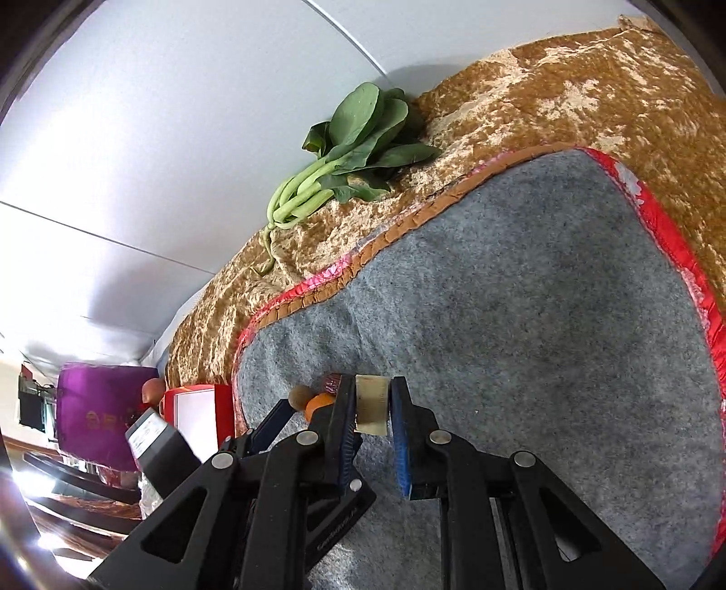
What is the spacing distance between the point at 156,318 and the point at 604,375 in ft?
2.450

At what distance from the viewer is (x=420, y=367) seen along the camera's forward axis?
169mm

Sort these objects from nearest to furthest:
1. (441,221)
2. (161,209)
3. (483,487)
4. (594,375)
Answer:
(483,487) → (594,375) → (441,221) → (161,209)

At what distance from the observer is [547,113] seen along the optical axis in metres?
0.134

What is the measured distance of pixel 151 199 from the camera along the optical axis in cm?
24.0

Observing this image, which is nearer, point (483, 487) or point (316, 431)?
point (483, 487)

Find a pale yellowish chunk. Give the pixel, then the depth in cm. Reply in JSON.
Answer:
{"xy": [372, 404], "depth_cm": 11.6}

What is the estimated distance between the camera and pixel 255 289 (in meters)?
0.298

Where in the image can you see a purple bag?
[98, 409]

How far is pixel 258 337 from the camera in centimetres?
26.2

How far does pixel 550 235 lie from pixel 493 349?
72mm

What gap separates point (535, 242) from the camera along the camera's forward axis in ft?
0.432

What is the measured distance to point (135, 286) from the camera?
38.6cm

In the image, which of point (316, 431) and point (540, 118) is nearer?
point (316, 431)

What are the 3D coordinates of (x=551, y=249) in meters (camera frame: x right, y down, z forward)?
(0.098, -0.033, 0.125)

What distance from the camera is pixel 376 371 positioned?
0.634 ft

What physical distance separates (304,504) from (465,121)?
0.828 feet

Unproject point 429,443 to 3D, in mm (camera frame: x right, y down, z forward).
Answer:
(18, 40, 76)

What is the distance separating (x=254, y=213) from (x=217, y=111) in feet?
0.498
